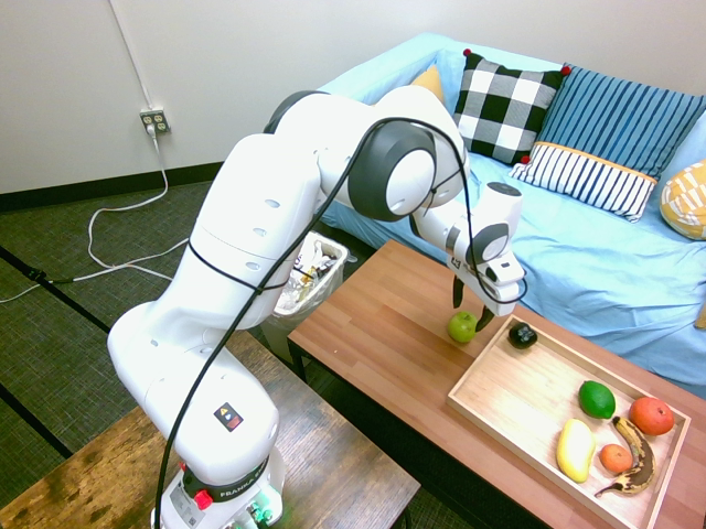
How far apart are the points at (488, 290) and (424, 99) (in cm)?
50.7
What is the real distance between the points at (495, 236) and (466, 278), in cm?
21.8
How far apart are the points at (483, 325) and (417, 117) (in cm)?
60.3
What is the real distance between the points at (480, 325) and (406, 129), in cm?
64.5
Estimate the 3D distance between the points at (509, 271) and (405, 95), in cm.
47.0
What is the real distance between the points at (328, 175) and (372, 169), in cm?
6.6
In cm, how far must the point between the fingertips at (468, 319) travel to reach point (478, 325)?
5.2
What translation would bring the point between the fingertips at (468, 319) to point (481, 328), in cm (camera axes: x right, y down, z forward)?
1.8, 1.7, -4.6
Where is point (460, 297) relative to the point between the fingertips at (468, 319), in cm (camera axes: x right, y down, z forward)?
-1.7, -5.2, 0.5
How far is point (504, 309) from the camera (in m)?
0.89
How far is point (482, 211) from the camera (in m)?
0.80
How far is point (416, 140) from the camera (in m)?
0.44
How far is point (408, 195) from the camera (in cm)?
44.6
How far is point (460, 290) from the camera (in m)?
1.03
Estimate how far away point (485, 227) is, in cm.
77.5
